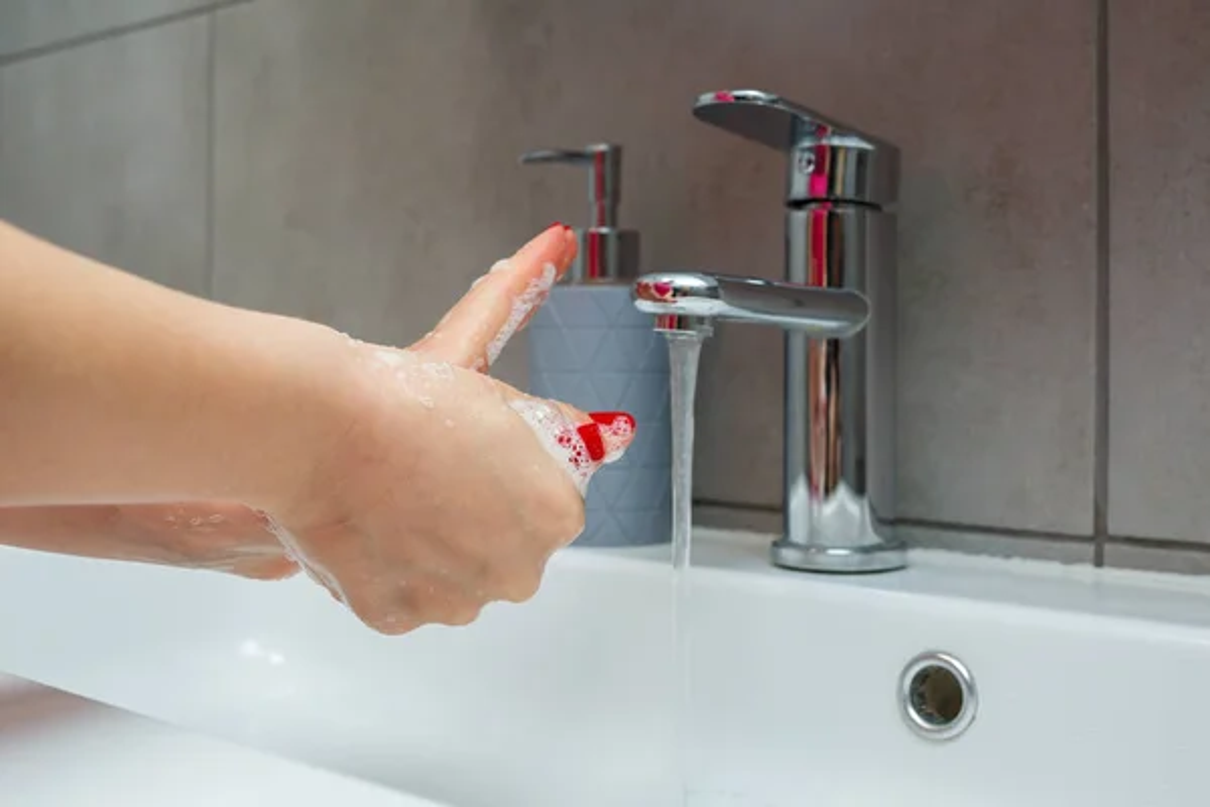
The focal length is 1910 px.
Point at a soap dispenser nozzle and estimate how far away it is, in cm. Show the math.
Pixel: (601, 214)
Edges: (579, 150), (614, 279)
Apparent size = sqrt((614 - 579)^2 + (279 - 150)^2) = 134 px
Physical size ≈ 5.7 cm
Distance from the camera = focal length * physical size / apparent size = 1910 * 5.7 / 134 = 81.2 cm
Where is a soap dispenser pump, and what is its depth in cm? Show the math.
Pixel: (610, 362)
Edges: (577, 152), (634, 543)
Apparent size = sqrt((634 - 577)^2 + (543 - 152)^2) = 395 px
Physical size ≈ 16.6 cm
Distance from the camera = focal length * physical size / apparent size = 1910 * 16.6 / 395 = 80.3 cm
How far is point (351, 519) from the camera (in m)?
0.525
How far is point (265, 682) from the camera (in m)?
0.833
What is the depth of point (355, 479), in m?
0.518
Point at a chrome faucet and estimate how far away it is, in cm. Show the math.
Pixel: (815, 329)
Edges: (783, 99), (848, 571)
Apparent size = sqrt((848 - 783)^2 + (571 - 99)^2) = 476 px
Physical size ≈ 18.5 cm
Distance from the camera = focal length * physical size / apparent size = 1910 * 18.5 / 476 = 74.2 cm
